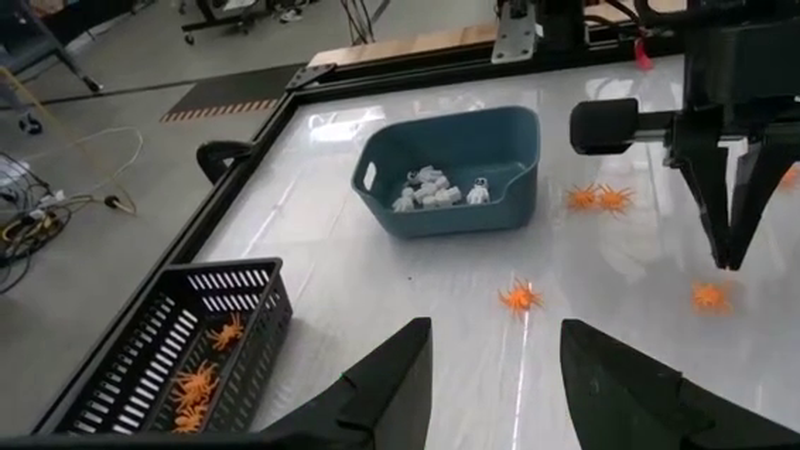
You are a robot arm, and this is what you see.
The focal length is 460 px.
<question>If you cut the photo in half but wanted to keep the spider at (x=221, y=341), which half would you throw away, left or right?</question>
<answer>right</answer>
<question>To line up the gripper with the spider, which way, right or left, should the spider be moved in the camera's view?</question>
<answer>right</answer>
